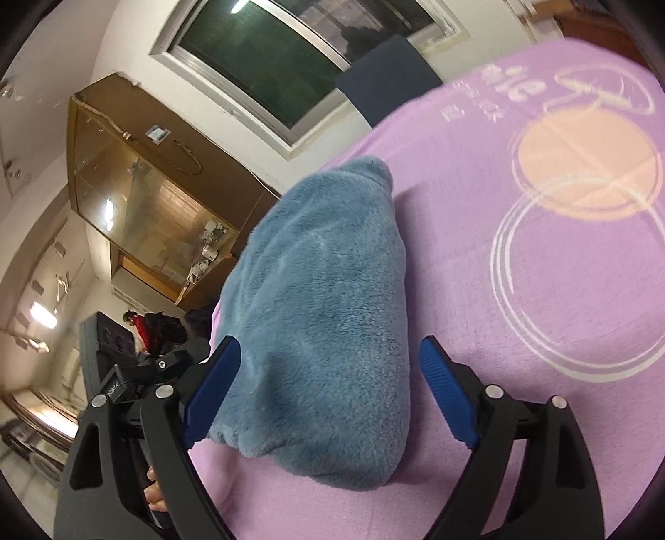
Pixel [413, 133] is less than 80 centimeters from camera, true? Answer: yes
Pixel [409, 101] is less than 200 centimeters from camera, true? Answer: yes
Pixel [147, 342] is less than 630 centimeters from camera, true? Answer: yes
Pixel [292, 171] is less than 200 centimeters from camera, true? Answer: yes
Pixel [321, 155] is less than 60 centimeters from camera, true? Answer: no
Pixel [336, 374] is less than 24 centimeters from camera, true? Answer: yes
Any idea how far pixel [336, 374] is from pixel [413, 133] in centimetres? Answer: 36.4
